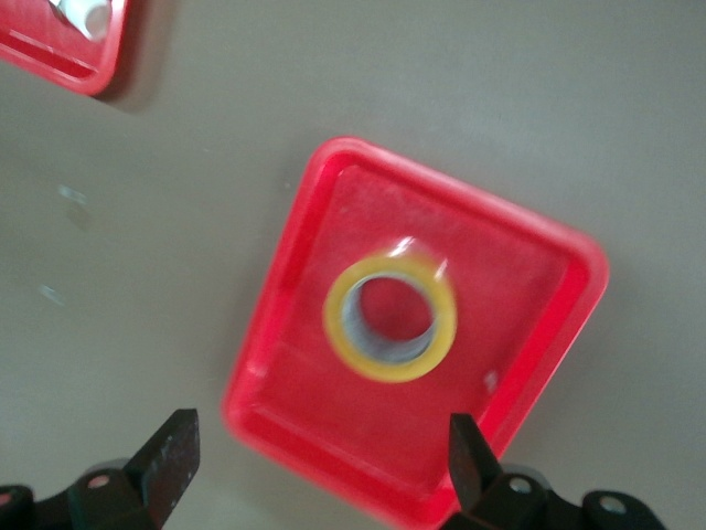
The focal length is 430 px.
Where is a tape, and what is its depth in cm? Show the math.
Position in the image: (378, 358)
Opposite edges: (323, 320), (455, 316)
Apparent span = √((455 - 323)² + (320 - 316)²) = 132 px
Real span ≈ 11.3 cm
Depth = focal length × real span / apparent span = 430 × 11.3 / 132 = 36.8 cm
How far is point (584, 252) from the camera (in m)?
0.331
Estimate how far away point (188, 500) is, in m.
0.531
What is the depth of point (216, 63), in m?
0.404
